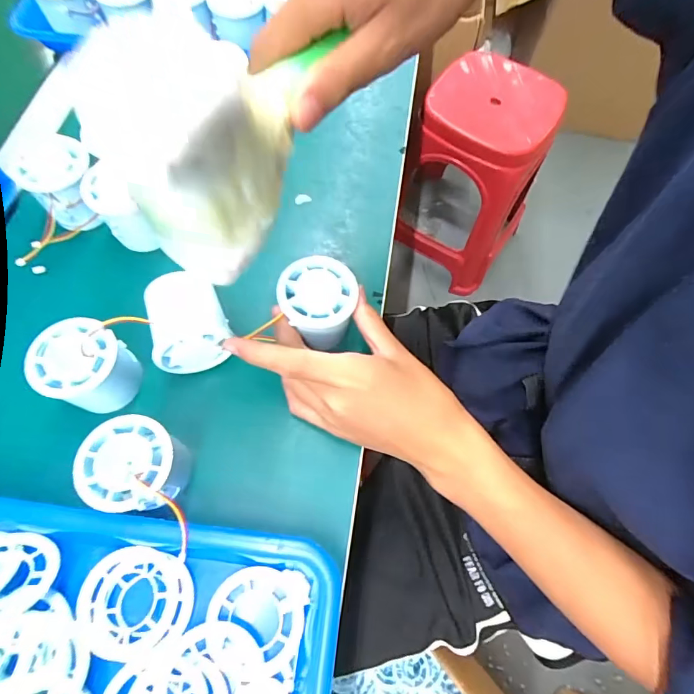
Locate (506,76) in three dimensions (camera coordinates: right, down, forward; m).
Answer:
(0.333, -0.566, 0.870)

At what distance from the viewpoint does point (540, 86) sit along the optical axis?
867mm

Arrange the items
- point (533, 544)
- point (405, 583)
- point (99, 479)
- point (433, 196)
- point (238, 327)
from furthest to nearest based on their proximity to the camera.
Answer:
point (433, 196)
point (405, 583)
point (238, 327)
point (533, 544)
point (99, 479)

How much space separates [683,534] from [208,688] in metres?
0.290

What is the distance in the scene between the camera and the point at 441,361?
484mm

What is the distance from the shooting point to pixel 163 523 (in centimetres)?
25.7

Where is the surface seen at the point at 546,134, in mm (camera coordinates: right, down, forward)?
(412, -438, 858)

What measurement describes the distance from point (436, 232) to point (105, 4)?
1.006 metres

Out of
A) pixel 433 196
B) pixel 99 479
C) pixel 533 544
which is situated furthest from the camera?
pixel 433 196

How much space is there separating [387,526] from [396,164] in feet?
1.262

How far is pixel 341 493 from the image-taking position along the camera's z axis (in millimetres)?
300

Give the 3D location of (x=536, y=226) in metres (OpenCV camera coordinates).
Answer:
(0.606, -0.387, 1.331)

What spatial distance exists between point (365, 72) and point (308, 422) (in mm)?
220

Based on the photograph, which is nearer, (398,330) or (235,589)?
(235,589)

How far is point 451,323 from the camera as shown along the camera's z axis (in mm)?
553

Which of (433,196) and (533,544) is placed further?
(433,196)

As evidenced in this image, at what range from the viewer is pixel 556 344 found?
1.099ft

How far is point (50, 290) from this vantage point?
36.2 centimetres

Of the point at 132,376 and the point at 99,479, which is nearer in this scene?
the point at 99,479

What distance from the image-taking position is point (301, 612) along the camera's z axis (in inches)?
10.21

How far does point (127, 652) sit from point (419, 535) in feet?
0.973

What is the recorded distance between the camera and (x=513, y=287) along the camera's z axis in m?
1.373

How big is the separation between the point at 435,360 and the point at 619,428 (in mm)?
234
